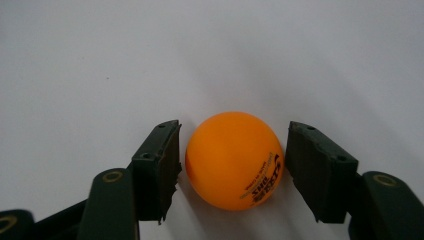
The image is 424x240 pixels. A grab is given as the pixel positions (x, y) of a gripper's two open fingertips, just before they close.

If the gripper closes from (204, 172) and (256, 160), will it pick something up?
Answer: No

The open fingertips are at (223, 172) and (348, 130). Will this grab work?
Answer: No

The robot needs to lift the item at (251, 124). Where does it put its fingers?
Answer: [[171, 140], [294, 194]]

